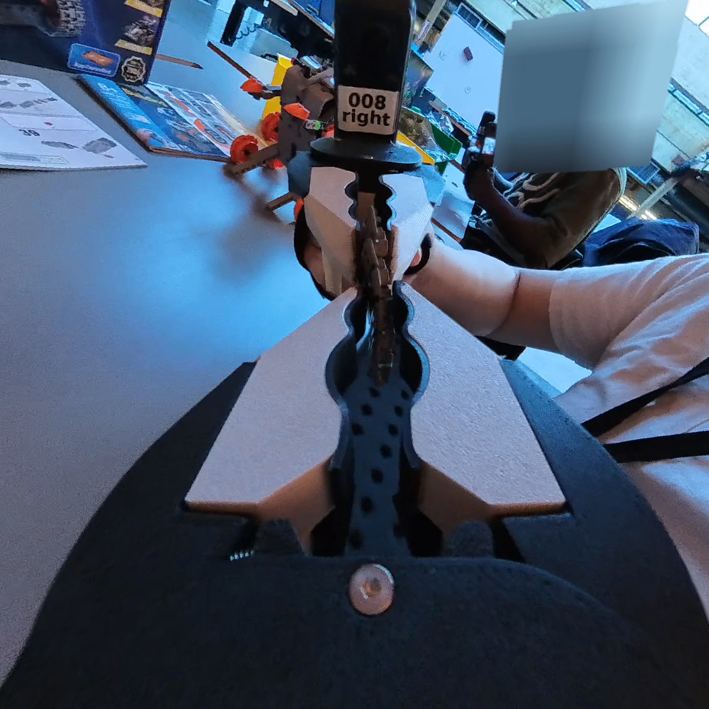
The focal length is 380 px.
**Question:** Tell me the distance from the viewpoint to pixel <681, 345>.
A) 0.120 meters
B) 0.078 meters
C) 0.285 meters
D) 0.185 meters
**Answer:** C

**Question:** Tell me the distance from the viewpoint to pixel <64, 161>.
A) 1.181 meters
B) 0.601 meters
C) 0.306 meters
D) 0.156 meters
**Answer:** C

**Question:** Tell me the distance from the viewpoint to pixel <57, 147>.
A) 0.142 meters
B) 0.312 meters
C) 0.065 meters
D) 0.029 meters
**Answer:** B

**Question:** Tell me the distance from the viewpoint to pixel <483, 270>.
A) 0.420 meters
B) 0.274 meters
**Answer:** A

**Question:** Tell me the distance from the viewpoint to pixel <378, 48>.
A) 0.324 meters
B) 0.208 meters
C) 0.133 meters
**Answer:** B

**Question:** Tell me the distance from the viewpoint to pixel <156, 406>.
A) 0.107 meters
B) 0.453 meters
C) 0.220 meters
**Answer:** C

